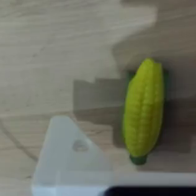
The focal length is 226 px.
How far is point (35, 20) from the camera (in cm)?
19.7
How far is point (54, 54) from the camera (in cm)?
20.5
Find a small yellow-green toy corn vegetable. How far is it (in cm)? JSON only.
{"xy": [144, 110], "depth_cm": 17.8}
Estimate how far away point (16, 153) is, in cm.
25.0
